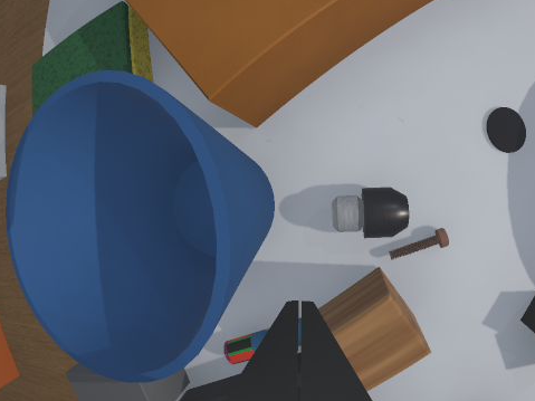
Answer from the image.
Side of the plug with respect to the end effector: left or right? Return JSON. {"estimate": "right"}
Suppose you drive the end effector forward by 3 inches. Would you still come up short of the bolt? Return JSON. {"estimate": false}
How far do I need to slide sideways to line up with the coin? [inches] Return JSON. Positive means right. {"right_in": 4.2}
